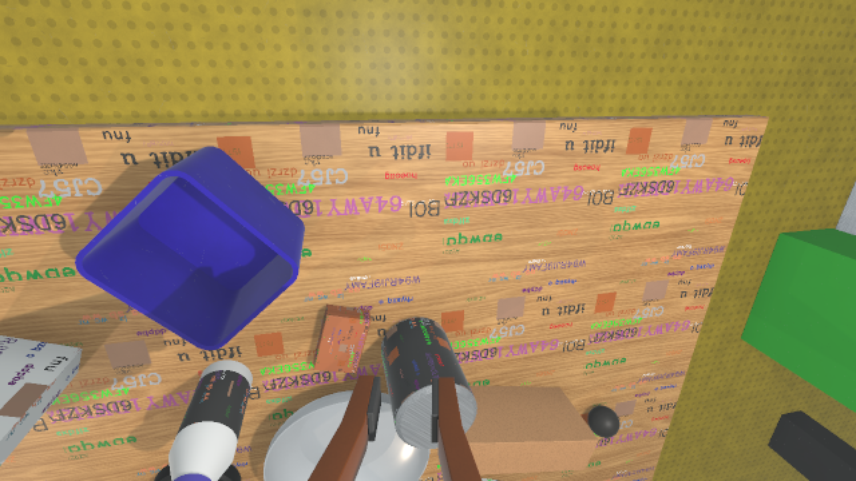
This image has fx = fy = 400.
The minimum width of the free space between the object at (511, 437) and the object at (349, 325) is 0.11 metres.
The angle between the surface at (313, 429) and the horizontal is 0 deg.
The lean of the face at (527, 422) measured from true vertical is 0 deg.
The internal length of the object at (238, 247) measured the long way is 0.10 metres.
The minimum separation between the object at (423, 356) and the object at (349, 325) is 0.02 metres.
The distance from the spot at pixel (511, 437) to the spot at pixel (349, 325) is 0.21 metres.
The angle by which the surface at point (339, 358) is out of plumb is 90 deg.
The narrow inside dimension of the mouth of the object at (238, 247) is 0.09 metres.
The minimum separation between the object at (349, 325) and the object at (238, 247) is 0.07 metres.
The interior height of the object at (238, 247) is 0.08 metres.
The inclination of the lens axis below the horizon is 64 deg.
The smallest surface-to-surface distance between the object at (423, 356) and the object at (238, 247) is 0.13 metres.
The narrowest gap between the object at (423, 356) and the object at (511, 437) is 0.03 metres.
